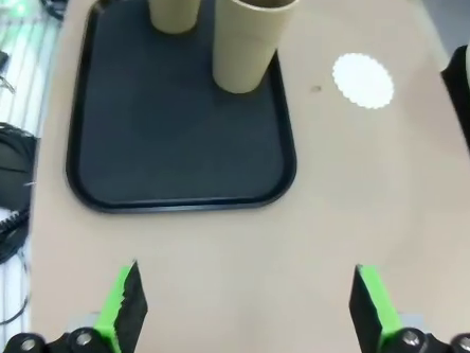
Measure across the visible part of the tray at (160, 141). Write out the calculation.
Real size: about 26.2 cm
Edge pixels: (74, 100), (285, 100)
Size in pixels = 285 - 74 = 211 px
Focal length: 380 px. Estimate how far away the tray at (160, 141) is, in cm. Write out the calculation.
Distance = focal length * real size / size in pixels = 380 * 26.2 / 211 = 47.2 cm
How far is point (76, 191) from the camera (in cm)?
38.8
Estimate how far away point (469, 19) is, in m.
2.068
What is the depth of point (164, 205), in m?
0.409
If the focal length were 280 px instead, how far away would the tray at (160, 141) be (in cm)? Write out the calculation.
Distance = focal length * real size / size in pixels = 280 * 26.2 / 211 = 34.8 cm
